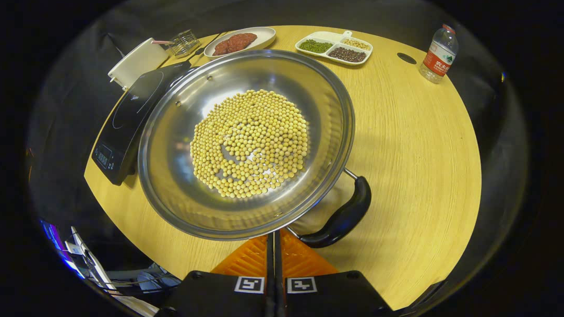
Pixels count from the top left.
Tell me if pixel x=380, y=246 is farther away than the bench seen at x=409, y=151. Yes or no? no
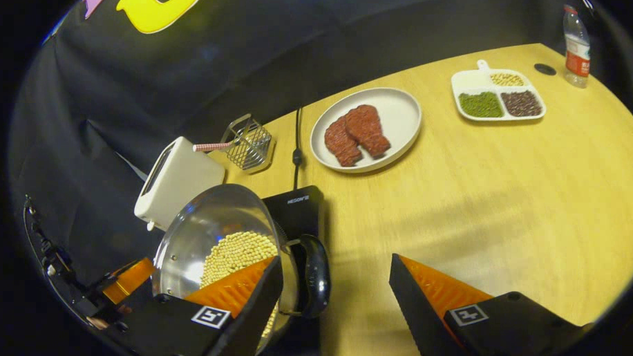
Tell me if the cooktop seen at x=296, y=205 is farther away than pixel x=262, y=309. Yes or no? yes
